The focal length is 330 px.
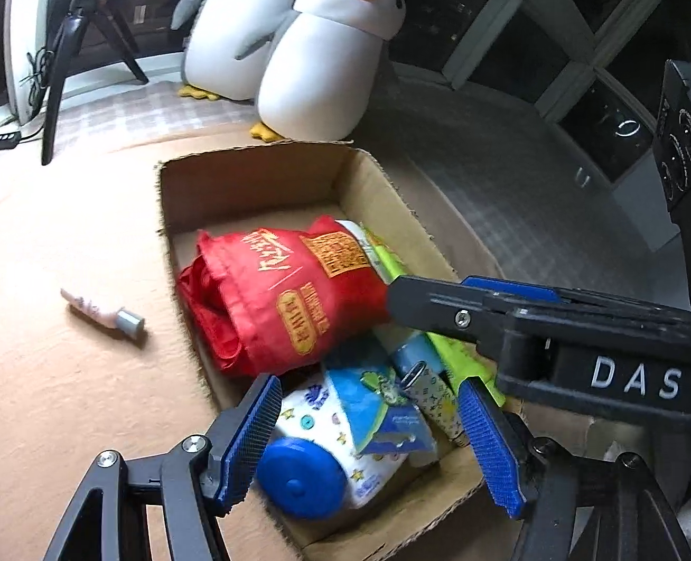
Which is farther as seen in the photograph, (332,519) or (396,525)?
(332,519)

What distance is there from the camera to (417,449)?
15.9cm

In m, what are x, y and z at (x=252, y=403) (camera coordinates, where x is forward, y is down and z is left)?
(0.095, 0.039, 0.030)

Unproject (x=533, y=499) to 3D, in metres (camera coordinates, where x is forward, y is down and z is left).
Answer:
(0.052, 0.050, -0.042)

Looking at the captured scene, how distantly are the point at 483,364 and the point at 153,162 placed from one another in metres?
0.34

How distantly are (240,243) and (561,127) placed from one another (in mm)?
1494

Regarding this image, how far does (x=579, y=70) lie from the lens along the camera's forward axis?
859 mm

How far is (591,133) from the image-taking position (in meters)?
0.98

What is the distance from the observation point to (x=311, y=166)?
10.34 inches

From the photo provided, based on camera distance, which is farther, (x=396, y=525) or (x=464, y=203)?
(x=464, y=203)

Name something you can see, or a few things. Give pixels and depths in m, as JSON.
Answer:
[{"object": "small white tube", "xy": [103, 312], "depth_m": 0.169}, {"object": "box", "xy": [262, 185], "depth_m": 0.252}, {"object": "small patterned pouch", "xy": [431, 397], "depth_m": 0.191}, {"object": "blue-capped white pack", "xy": [299, 482], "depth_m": 0.141}]

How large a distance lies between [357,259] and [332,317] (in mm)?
43

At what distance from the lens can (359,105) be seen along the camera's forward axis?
310mm

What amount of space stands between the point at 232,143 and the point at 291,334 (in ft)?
0.81

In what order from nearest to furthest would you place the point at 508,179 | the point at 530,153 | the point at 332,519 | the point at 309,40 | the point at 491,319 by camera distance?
the point at 491,319
the point at 332,519
the point at 309,40
the point at 508,179
the point at 530,153

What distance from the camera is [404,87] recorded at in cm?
58.2

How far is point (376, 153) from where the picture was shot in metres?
0.39

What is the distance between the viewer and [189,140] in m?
0.30
